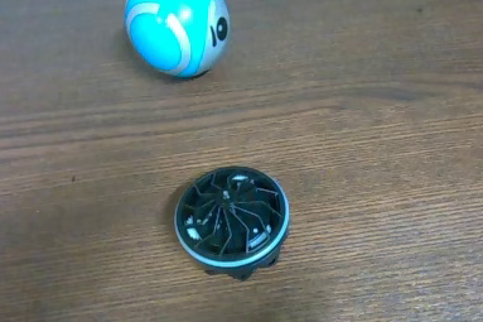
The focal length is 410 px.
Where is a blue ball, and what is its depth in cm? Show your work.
Position in the image: (177, 18)
Edge pixels: (128, 32), (230, 32)
Apparent size = 230 − 128 = 102 px
Physical size ≈ 5.8 cm
Distance = focal length × physical size / apparent size = 410 × 5.8 / 102 = 23.3 cm
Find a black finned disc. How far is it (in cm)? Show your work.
Position in the image: (233, 205)
Edge pixels: (175, 217), (288, 217)
Apparent size = 288 − 175 = 113 px
Physical size ≈ 5.1 cm
Distance = focal length × physical size / apparent size = 410 × 5.1 / 113 = 18.5 cm
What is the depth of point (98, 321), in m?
0.186
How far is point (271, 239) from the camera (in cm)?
18.1
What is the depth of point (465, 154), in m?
0.229
